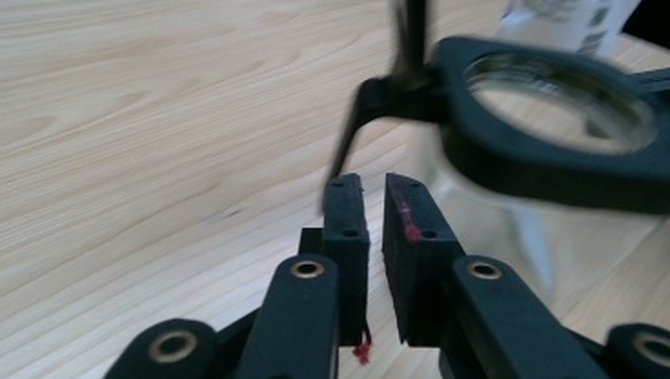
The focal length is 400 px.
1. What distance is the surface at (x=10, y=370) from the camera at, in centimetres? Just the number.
12.1
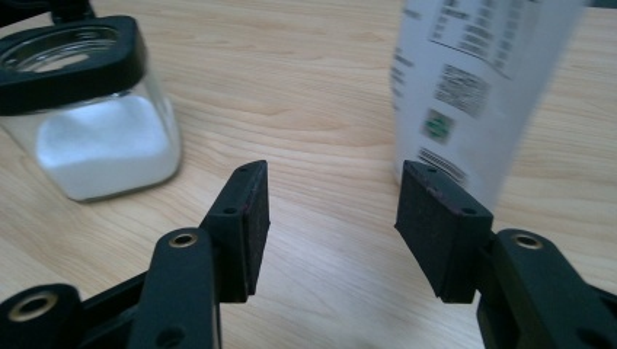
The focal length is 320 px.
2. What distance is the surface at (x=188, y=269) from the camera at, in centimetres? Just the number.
6.1
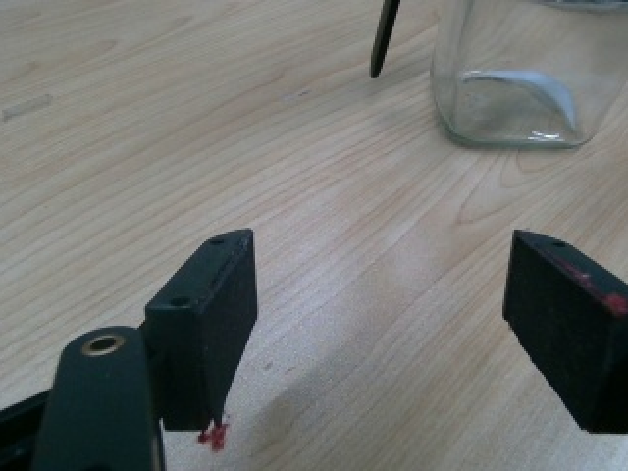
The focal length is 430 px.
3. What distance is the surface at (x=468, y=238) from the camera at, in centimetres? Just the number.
15.3
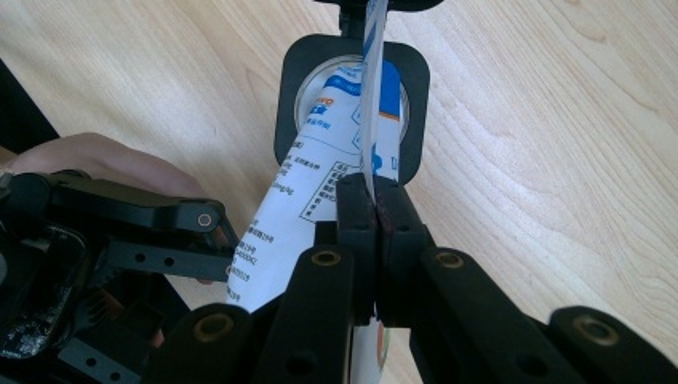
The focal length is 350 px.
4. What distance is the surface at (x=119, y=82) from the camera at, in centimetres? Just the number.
25.0
